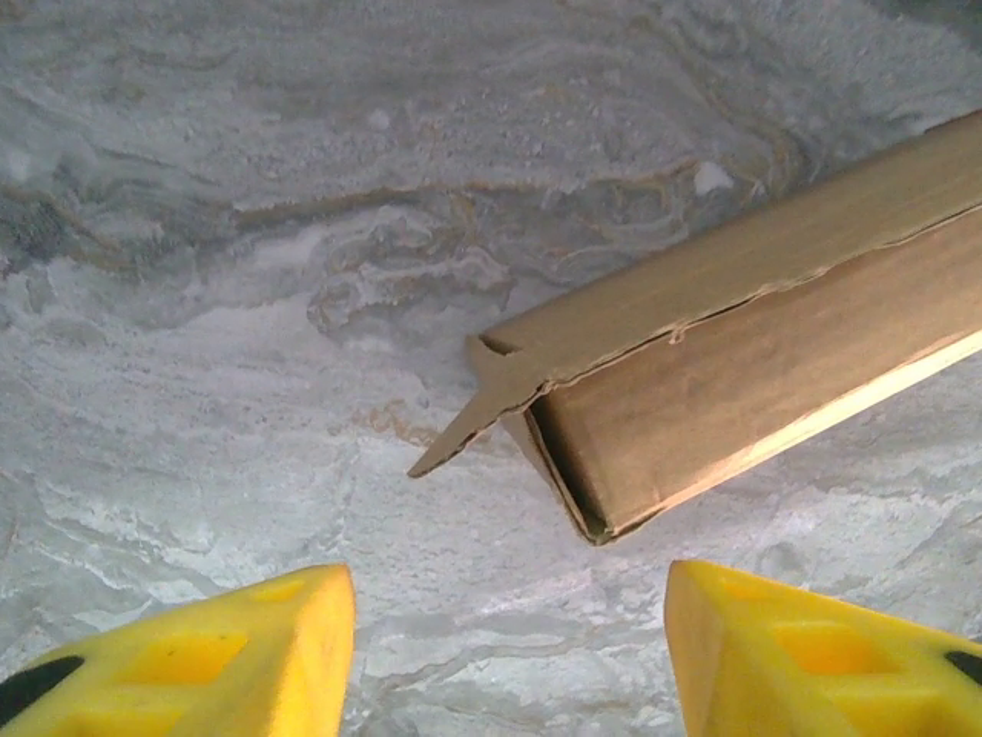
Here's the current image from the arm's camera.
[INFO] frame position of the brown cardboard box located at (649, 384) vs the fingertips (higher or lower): Higher.
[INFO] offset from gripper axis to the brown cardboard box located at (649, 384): 0.04 m right, 0.00 m up.
